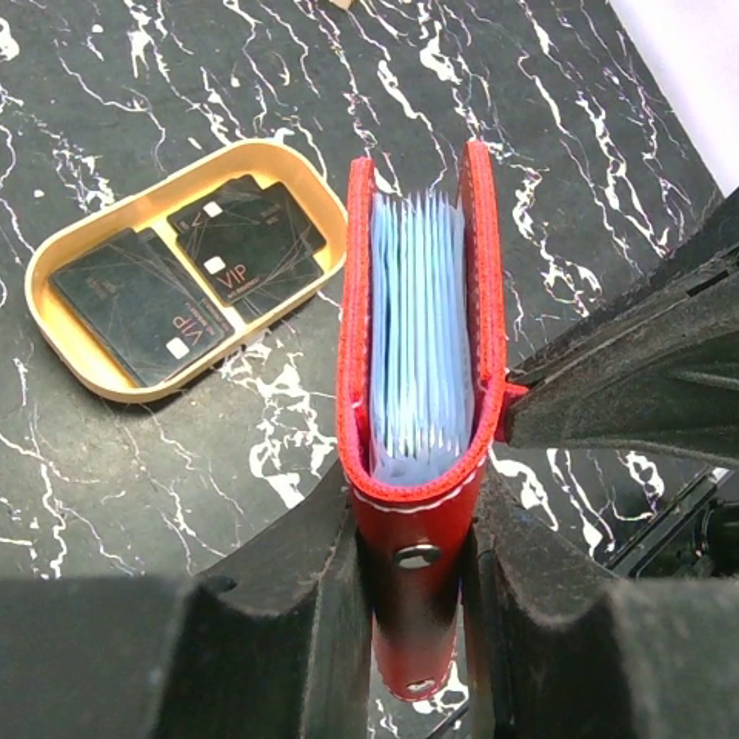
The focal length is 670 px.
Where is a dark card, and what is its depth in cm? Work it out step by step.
Pixel: (127, 285)
Opposite edges: (96, 248), (190, 364)
Size in the image = sqrt((190 - 96)^2 + (364 - 248)^2) = 149 px
True size: about 8.5 cm
Depth = focal length * true size / size in the image = 670 * 8.5 / 149 = 38.2 cm
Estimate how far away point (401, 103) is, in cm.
52.4
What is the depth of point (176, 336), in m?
0.393
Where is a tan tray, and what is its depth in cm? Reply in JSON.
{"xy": [257, 157], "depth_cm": 43.6}
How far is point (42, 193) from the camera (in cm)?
39.7
